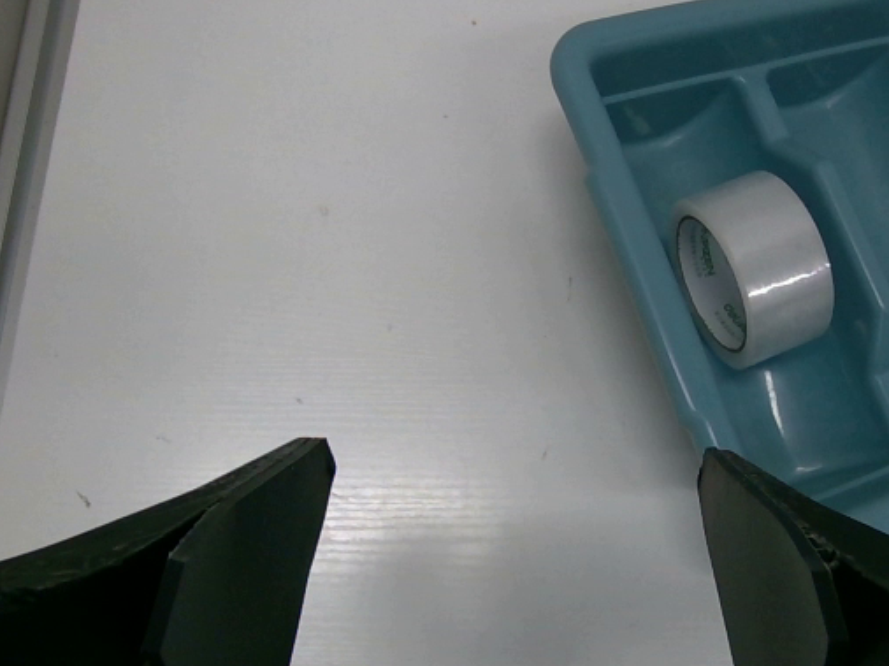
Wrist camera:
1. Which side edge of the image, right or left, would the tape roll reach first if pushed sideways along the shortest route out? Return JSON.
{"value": "right"}
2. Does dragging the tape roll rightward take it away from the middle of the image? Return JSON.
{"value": "yes"}
